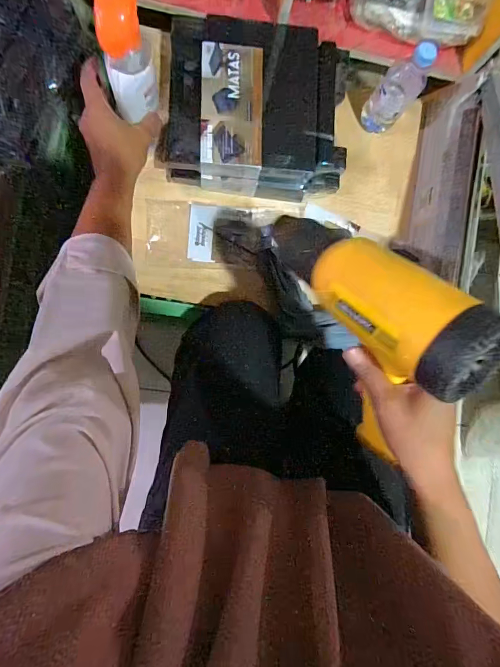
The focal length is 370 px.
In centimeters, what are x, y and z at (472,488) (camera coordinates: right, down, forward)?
(60.7, 42.3, 101.1)

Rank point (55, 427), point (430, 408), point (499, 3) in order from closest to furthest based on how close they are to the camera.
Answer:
point (55, 427) < point (430, 408) < point (499, 3)

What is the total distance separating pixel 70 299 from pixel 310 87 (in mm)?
452

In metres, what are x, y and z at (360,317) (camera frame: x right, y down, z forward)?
(0.084, -0.012, 0.281)

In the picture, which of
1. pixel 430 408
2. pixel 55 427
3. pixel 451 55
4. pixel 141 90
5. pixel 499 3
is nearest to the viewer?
pixel 55 427

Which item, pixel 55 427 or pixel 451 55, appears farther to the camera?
pixel 451 55

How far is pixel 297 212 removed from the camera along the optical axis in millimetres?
577

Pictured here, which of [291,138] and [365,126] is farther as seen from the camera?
[365,126]

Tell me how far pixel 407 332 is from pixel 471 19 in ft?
1.87

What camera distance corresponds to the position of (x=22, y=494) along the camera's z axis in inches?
7.42

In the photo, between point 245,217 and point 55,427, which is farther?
point 245,217

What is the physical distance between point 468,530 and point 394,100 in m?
0.55

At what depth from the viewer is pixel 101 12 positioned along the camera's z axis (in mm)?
327

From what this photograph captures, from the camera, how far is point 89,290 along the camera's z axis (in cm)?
30.2

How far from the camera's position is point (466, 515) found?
29.2 centimetres

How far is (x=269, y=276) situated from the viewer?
548mm

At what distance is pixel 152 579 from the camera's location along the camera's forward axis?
19.0 centimetres

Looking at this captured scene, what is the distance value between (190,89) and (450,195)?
0.41 m

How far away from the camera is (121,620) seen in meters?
0.16

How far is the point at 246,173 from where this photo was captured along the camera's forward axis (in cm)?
50.8

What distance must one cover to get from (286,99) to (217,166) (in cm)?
15.0

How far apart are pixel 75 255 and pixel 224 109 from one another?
1.020ft

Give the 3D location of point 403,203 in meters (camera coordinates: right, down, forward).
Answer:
(0.253, -0.214, 0.610)
